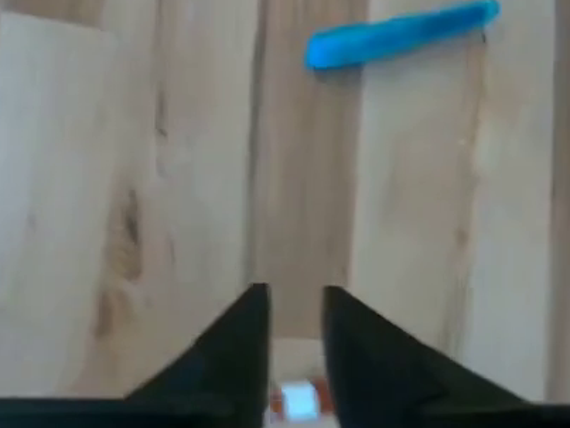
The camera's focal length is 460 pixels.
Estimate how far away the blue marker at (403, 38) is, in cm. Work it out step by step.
Real size ≈ 1.4 cm
Edges: (399, 16), (406, 54)
Size in the image = √((406 - 399)² + (54 - 16)²) = 39 px
Depth = focal length × real size / size in the image = 460 × 1.4 / 39 = 16.5 cm
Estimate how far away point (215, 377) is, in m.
0.063
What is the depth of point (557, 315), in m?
0.184
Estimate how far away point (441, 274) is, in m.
0.175
